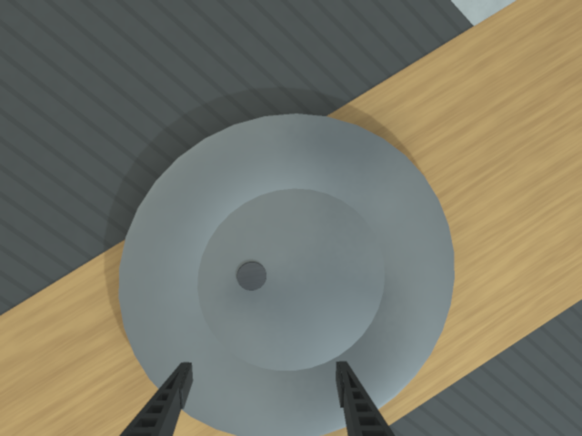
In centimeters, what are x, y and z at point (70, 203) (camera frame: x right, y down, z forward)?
(-16.2, -1.0, 32.4)

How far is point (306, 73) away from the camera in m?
0.34

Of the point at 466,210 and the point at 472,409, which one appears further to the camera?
the point at 472,409

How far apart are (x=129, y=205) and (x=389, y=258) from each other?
0.21 metres

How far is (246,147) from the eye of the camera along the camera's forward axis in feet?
1.06

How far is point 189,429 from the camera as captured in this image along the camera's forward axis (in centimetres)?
36.8

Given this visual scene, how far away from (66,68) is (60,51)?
0.47 inches

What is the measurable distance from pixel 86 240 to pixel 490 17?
35.8 centimetres

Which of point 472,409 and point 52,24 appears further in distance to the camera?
point 472,409

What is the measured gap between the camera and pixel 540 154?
1.236 feet

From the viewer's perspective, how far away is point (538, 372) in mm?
417

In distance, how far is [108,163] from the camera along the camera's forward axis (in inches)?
12.73

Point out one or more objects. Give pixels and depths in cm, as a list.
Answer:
- plate [319,258]: 35.6 cm
- coin [251,275]: 34.8 cm

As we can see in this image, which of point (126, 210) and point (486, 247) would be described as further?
point (486, 247)

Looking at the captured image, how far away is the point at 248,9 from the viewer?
0.32 metres

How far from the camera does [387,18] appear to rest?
1.108ft

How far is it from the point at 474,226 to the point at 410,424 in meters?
0.19

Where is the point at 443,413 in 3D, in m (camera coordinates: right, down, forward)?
(0.141, 0.181, 0.407)
